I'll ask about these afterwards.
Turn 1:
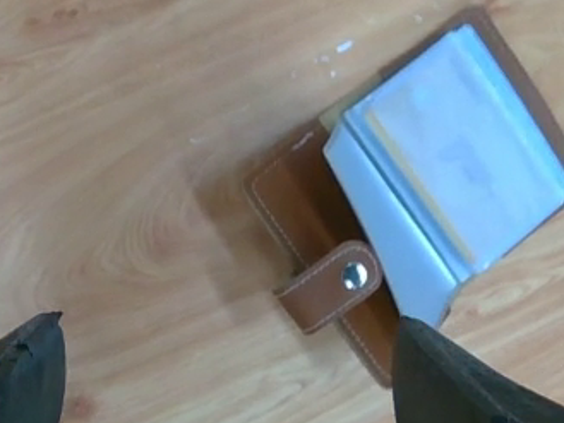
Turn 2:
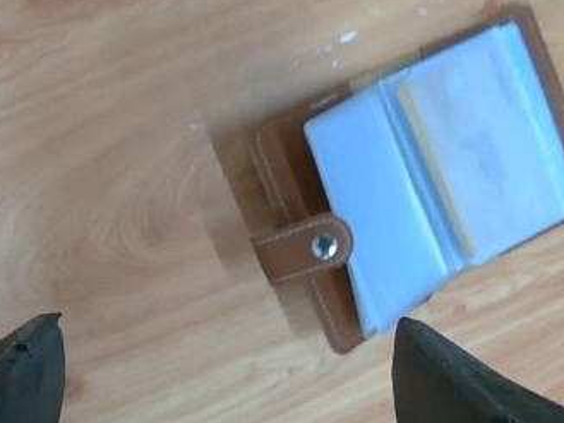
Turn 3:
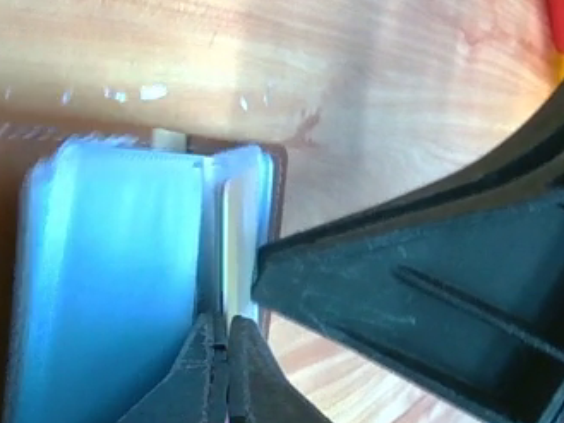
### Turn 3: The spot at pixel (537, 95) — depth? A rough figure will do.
19 inches.

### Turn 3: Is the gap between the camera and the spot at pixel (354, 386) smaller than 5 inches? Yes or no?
No.

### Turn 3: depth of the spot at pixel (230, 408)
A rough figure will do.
4 inches.

